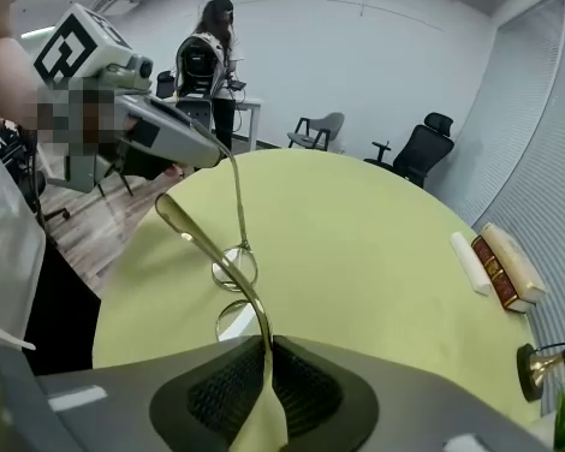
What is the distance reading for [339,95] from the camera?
1.94m

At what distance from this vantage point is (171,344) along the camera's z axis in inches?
4.93

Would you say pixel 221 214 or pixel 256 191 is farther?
pixel 256 191

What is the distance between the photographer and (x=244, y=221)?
0.27m

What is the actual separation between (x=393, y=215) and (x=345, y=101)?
221.3 cm

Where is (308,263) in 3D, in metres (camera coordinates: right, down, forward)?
(0.034, 0.049, 0.230)

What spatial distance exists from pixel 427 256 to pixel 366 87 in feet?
7.56

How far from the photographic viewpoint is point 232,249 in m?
0.22

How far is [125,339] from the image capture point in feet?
0.37

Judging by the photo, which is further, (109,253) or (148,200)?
(148,200)

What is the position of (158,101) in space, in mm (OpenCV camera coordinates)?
(-122, -129, 142)

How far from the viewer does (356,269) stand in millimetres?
239

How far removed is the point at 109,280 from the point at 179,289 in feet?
0.30

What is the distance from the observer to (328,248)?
26.1 cm

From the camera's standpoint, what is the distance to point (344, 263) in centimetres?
24.3

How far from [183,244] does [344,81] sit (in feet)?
8.29

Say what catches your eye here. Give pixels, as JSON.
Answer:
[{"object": "person", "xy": [214, 21]}, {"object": "lenses", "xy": [233, 268]}]

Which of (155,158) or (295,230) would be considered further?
(295,230)
